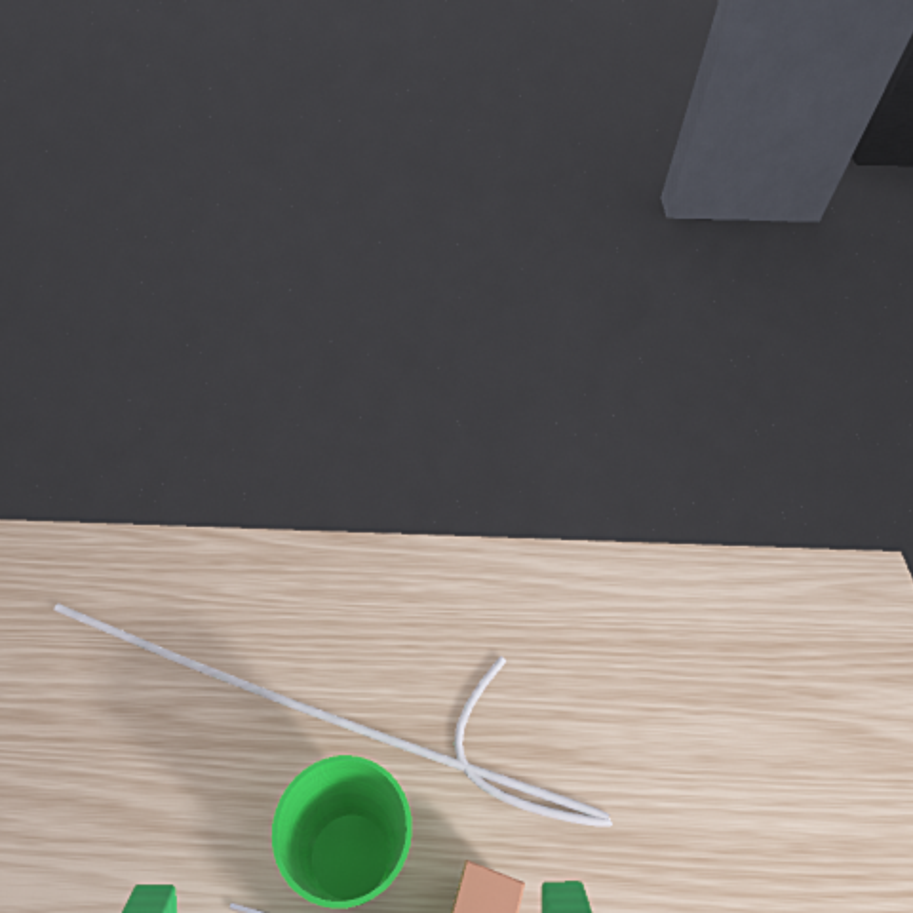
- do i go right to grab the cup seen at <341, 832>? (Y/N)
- N
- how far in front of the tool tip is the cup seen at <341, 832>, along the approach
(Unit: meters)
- 0.300 meters forward.
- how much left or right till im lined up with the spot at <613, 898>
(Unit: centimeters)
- I'd say 13.6 centimeters right.
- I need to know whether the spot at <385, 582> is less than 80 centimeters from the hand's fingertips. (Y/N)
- Y
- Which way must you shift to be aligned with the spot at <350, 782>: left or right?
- Left, no doubt.
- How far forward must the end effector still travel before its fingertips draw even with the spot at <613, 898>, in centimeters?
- About 27.5 centimeters.
